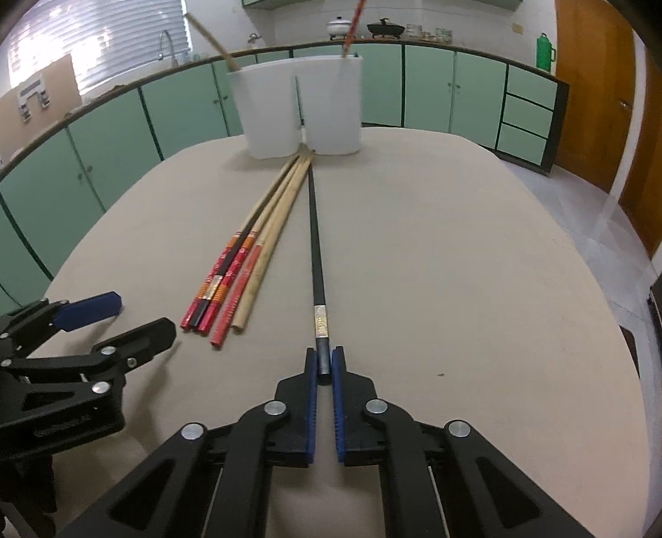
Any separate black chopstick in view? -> Yes
